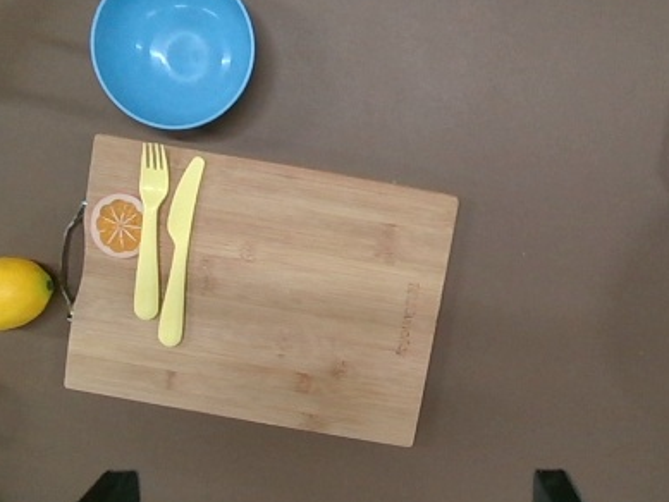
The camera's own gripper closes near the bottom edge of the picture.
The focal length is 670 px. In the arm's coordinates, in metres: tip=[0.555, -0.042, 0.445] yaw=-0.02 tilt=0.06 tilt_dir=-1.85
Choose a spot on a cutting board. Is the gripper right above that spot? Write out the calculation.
Cutting board: pixel (315, 267)
Going straight down, the gripper lands at: (376, 231)
Error right in the image ~ -0.055 m
Error up in the image ~ -0.031 m
Image right, in the arm's axes = (cos(yaw), sin(yaw)) = (cos(-0.02), sin(-0.02)) = (1.000, -0.020)
Image up, in the arm's axes = (-sin(yaw), cos(yaw)) = (0.020, 1.000)
Move = error right * image right + error up * image up = -0.055 * (1.000, -0.020) + (-0.031) * (0.020, 1.000) = (-0.056, -0.030) m
New position = tip + move = (0.555, -0.042) + (-0.056, -0.030) = (0.499, -0.072) m
Distance to move = sqrt((-0.056)**2 + (-0.030)**2) = 0.064 m
Lined up (within 0.02 m)? 0.064 >= 0.02, so no
